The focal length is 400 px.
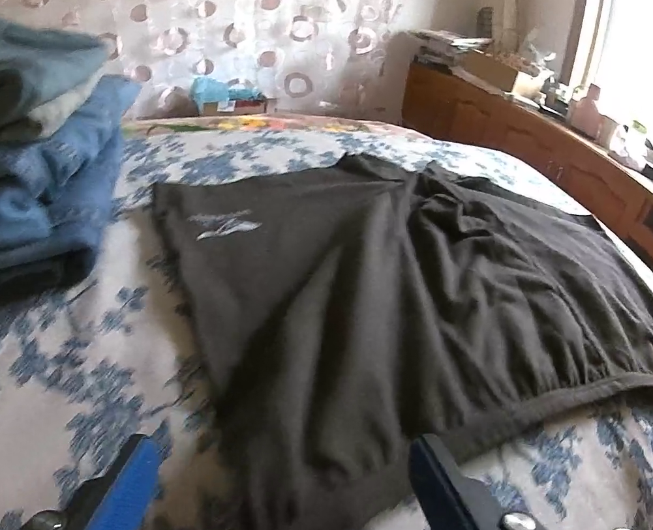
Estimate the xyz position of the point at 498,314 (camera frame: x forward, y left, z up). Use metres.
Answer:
(0.202, -0.092, -0.023)

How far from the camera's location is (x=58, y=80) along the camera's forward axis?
0.480 ft

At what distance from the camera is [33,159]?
14.5 cm

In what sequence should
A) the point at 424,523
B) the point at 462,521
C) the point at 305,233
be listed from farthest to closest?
the point at 305,233 > the point at 424,523 > the point at 462,521

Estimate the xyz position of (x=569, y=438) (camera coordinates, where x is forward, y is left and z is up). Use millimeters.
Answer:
(150, -116, -73)

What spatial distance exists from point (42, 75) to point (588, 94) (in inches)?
72.21

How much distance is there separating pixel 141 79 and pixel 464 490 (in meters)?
1.888

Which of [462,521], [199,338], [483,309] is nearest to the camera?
[462,521]

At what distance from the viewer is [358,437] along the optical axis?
126 mm

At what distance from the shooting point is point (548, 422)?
0.512 feet

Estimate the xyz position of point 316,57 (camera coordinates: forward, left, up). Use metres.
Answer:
(1.765, 0.021, 1.010)

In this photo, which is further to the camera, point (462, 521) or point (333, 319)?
point (333, 319)

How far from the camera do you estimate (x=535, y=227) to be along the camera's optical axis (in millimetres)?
306

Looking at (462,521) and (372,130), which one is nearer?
(462,521)

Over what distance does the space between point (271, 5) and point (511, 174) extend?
5.308 ft

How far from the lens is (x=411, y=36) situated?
6.108 ft

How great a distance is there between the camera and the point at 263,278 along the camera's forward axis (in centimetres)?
19.4

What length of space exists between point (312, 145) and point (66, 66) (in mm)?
248

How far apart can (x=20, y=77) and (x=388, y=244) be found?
20.0 centimetres

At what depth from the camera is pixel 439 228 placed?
0.839 feet

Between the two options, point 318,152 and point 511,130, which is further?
point 511,130

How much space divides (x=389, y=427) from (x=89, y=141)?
21.5 centimetres

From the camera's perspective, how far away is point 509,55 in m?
1.628
